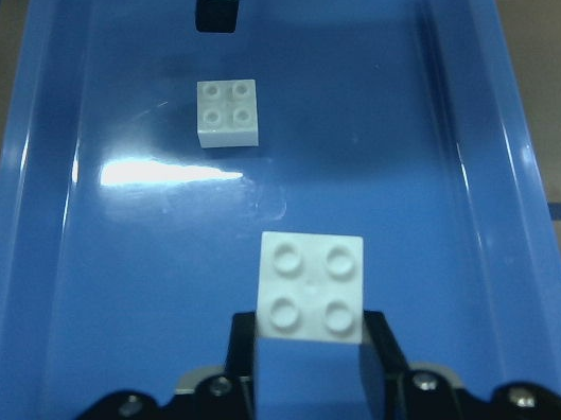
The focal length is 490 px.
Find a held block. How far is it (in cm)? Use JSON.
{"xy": [312, 286], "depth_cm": 14.7}
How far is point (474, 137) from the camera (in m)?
0.274
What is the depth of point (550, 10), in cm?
31.9
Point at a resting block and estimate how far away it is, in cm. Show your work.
Location: (228, 112)
Endpoints: (225, 81), (228, 147)
Size in the image = √((228 − 225)² + (147 − 81)²) = 66 px
Actual size ≈ 3.6 cm
Distance from the camera = focal length × actual size / size in the image = 490 × 3.6 / 66 = 26.7 cm
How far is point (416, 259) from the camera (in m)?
0.254
